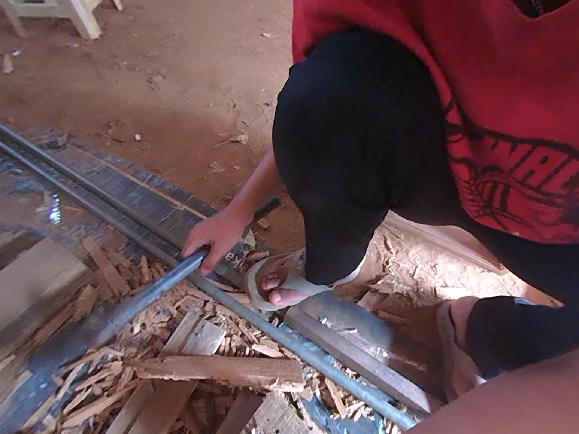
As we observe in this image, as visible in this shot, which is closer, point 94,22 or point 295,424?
point 295,424

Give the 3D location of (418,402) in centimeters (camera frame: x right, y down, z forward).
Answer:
(22.3, 32.1, 46.6)

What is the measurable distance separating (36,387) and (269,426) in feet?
1.477

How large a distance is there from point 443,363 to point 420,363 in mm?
47

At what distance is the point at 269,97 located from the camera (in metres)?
1.015

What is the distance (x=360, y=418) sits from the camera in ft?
1.558

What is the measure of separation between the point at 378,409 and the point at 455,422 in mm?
277

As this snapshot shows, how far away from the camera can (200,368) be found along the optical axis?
0.456 metres

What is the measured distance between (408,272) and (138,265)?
2.107ft

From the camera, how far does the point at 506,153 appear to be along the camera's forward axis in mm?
223

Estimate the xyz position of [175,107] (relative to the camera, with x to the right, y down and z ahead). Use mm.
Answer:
(-412, -394, 968)

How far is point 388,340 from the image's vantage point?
0.560 metres

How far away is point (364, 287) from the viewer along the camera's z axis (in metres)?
0.632

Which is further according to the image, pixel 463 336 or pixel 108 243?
pixel 108 243

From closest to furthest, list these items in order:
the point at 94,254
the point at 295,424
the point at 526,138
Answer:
the point at 526,138, the point at 295,424, the point at 94,254

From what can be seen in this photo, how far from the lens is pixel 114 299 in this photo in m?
0.565

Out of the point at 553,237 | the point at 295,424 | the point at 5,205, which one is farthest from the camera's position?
the point at 5,205

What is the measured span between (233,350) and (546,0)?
591 millimetres

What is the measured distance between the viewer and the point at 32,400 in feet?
1.566

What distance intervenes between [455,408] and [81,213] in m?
0.835

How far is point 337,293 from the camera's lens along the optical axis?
61.0cm

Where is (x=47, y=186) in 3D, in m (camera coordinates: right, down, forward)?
(-0.668, -0.085, 0.742)

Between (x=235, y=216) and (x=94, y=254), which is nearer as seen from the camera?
(x=235, y=216)
